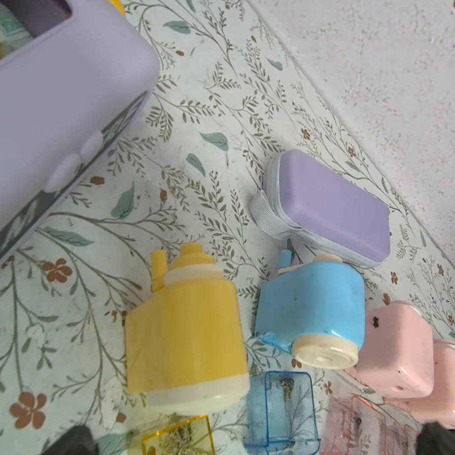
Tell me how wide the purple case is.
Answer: Approximately 7.1 cm
